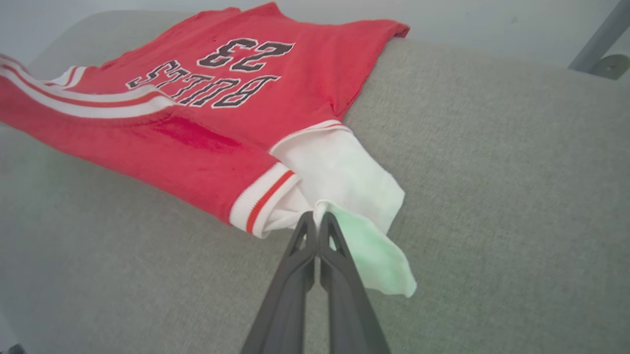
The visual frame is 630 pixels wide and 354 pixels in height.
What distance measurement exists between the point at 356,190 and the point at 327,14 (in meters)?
0.37

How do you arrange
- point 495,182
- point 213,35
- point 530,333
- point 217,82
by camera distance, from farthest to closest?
point 213,35
point 217,82
point 495,182
point 530,333

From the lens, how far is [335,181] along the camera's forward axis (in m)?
0.17

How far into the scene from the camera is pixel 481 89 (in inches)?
9.14

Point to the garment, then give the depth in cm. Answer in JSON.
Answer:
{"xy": [207, 98], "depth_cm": 23.9}

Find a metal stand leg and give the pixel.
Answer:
(597, 44)

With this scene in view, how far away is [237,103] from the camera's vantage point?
22.9cm

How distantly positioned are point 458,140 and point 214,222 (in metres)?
0.23

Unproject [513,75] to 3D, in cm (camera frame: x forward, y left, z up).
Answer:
(23.5, -19.9, 10.0)

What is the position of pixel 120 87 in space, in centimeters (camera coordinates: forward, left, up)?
(26.7, 21.7, 9.9)

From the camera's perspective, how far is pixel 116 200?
0.790 ft

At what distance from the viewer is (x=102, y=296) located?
20.8cm

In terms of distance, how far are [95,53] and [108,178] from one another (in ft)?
0.98

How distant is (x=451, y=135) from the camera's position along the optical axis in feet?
0.70

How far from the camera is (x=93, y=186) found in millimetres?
255

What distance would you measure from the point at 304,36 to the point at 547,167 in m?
0.27

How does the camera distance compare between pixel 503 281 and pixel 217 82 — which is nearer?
pixel 503 281

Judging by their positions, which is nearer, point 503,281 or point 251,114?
point 503,281

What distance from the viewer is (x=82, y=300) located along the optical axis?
0.21 meters
